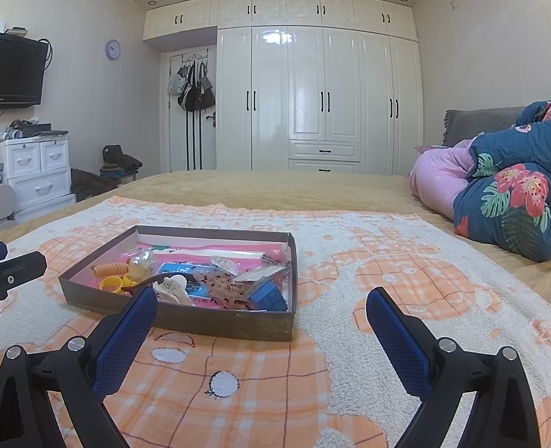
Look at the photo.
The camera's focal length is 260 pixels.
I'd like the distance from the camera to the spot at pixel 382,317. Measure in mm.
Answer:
About 91 mm
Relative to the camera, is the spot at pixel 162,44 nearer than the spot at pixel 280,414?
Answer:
No
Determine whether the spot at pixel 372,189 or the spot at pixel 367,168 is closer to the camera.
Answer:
The spot at pixel 372,189
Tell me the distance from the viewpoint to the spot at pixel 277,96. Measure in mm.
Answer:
About 2550 mm
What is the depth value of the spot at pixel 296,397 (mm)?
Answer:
About 172 mm
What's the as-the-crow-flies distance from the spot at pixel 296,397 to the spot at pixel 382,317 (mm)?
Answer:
About 132 mm
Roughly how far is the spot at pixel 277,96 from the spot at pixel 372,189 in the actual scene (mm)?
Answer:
About 1878 mm
